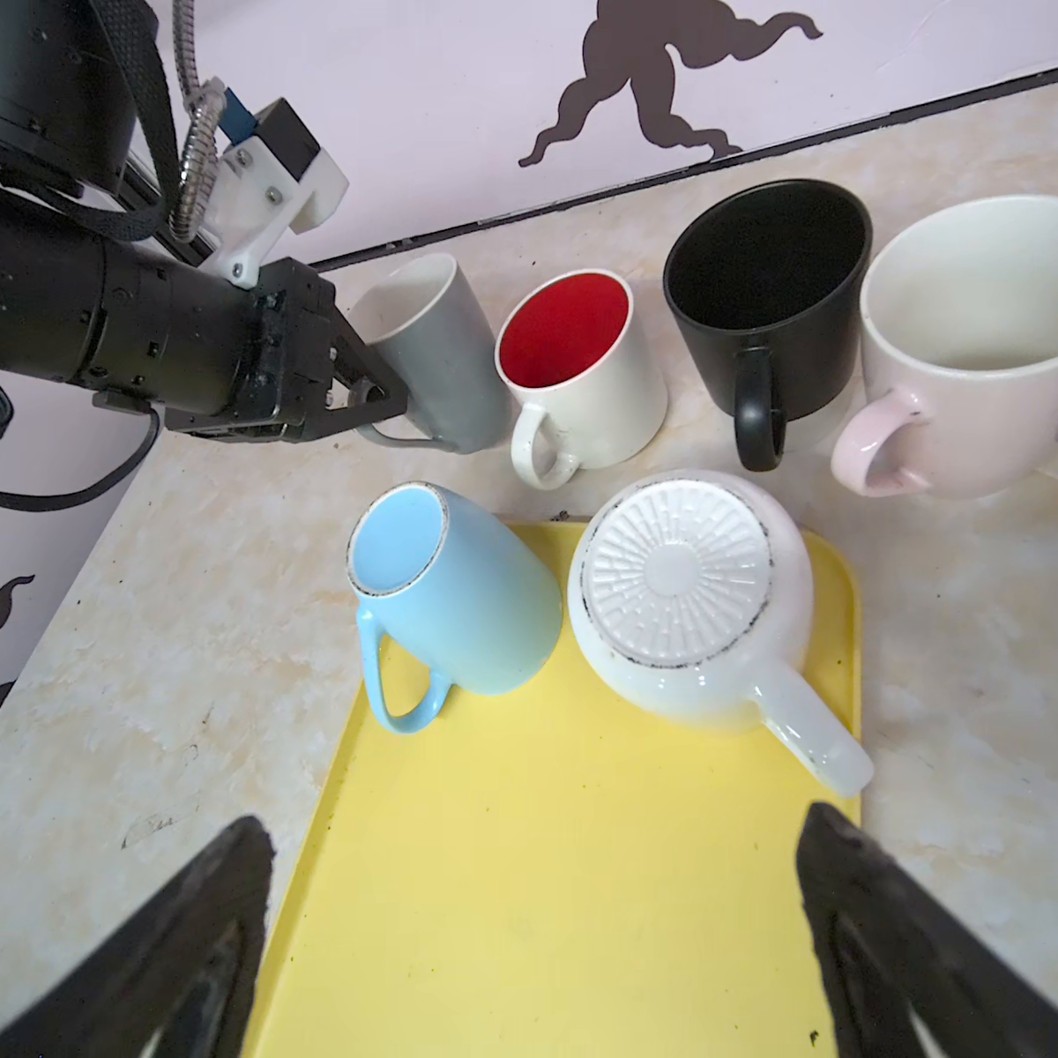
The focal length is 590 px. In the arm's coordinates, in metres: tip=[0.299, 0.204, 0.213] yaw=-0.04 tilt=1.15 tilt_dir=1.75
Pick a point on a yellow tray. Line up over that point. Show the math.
Yellow tray: at (547, 894)
Where the gripper would land: (741, 915)
Gap right in the image ≈ -0.085 m
Gap up in the image ≈ 0.011 m
Image right, in the arm's axes = (cos(yaw), sin(yaw)) = (cos(-0.04), sin(-0.04)) = (0.999, -0.040)
Image up, in the arm's axes = (-sin(yaw), cos(yaw)) = (0.040, 0.999)
Move = gap right * image right + gap up * image up = -0.085 * (0.999, -0.040) + 0.011 * (0.040, 0.999) = (-0.084, 0.014) m
Goal = tip + move = (0.299, 0.204) + (-0.084, 0.014) = (0.215, 0.218) m
Length of the move = sqrt((-0.084)^2 + 0.014^2) = 0.085 m
Lined up already (within 0.02 m)? 0.085 >= 0.02, so no
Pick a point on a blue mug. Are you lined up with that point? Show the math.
Blue mug: at (452, 585)
Where the gripper would land: (741, 915)
Gap right in the image ≈ -0.086 m
Gap up in the image ≈ 0.115 m
Image right, in the arm's axes = (cos(yaw), sin(yaw)) = (cos(-0.04), sin(-0.04)) = (0.999, -0.040)
Image up, in the arm's axes = (-sin(yaw), cos(yaw)) = (0.040, 0.999)
Move = gap right * image right + gap up * image up = -0.086 * (0.999, -0.040) + 0.115 * (0.040, 0.999) = (-0.081, 0.118) m
Goal = tip + move = (0.299, 0.204) + (-0.081, 0.118) = (0.218, 0.322) m
Length of the move = sqrt((-0.081)^2 + 0.118^2) = 0.143 m
Lined up (within 0.02 m)? 0.143 >= 0.02, so no
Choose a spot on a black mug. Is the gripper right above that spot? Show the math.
Black mug: at (763, 270)
Where the gripper would land: (741, 915)
Gap right in the image ≈ 0.079 m
Gap up in the image ≈ 0.259 m
Image right, in the arm's axes = (cos(yaw), sin(yaw)) = (cos(-0.04), sin(-0.04)) = (0.999, -0.040)
Image up, in the arm's axes = (-sin(yaw), cos(yaw)) = (0.040, 0.999)
Move = gap right * image right + gap up * image up = 0.079 * (0.999, -0.040) + 0.259 * (0.040, 0.999) = (0.089, 0.256) m
Goal = tip + move = (0.299, 0.204) + (0.089, 0.256) = (0.388, 0.460) m
Length of the move = sqrt(0.089^2 + 0.256^2) = 0.271 m
Lined up (within 0.02 m)? 0.271 >= 0.02, so no
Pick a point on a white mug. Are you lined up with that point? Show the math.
White mug: at (547, 339)
Where the gripper would land: (741, 915)
Gap right in the image ≈ -0.047 m
Gap up in the image ≈ 0.280 m
Image right, in the arm's axes = (cos(yaw), sin(yaw)) = (cos(-0.04), sin(-0.04)) = (0.999, -0.040)
Image up, in the arm's axes = (-sin(yaw), cos(yaw)) = (0.040, 0.999)
Move = gap right * image right + gap up * image up = -0.047 * (0.999, -0.040) + 0.280 * (0.040, 0.999) = (-0.036, 0.282) m
Goal = tip + move = (0.299, 0.204) + (-0.036, 0.282) = (0.263, 0.486) m
Length of the move = sqrt((-0.036)^2 + 0.282^2) = 0.284 m
Lined up (within 0.02 m)? 0.284 >= 0.02, so no
